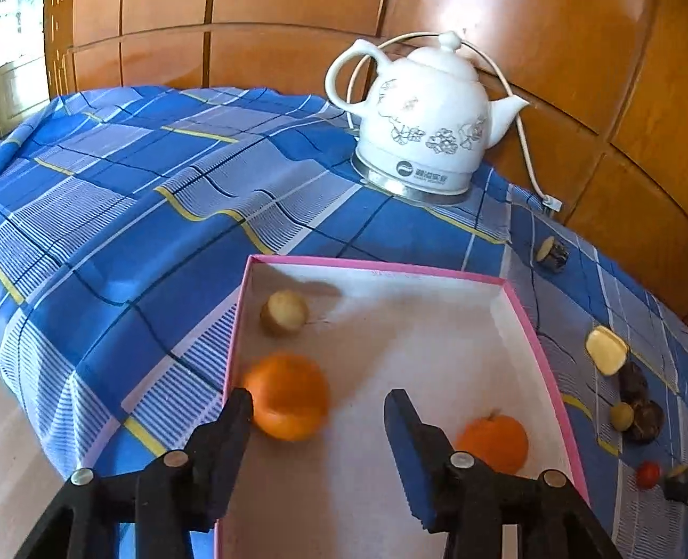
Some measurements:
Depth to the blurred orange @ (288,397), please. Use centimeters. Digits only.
13.2

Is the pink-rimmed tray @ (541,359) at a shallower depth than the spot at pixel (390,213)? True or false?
true

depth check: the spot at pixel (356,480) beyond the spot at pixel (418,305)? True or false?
false

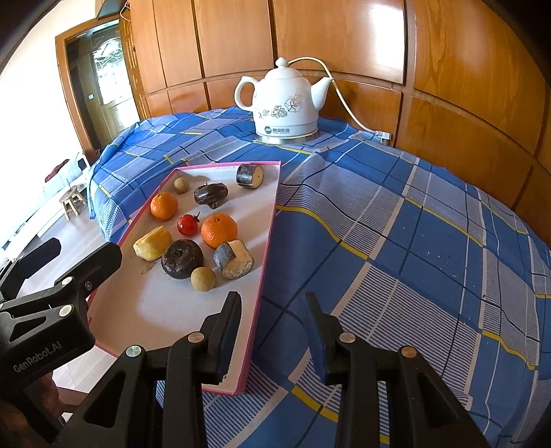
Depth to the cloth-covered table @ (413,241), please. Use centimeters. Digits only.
22.9

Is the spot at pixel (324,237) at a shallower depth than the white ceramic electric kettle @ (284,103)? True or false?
true

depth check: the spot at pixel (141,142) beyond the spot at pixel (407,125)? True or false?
true

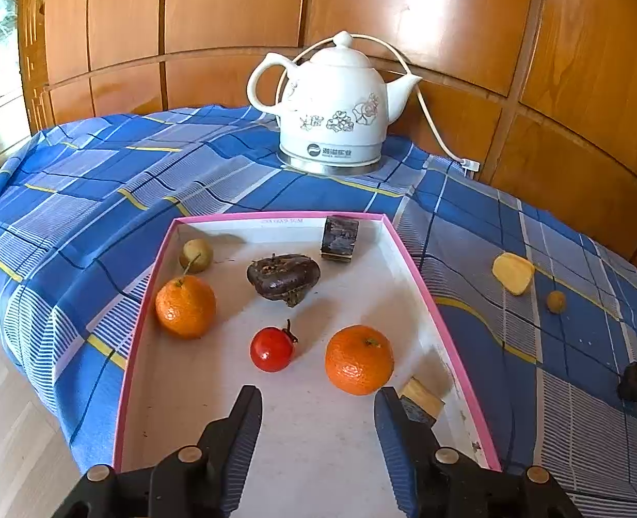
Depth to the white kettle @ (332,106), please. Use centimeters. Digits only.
35.8

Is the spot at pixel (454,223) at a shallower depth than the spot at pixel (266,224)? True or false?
false

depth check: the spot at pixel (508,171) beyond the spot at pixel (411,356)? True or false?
true

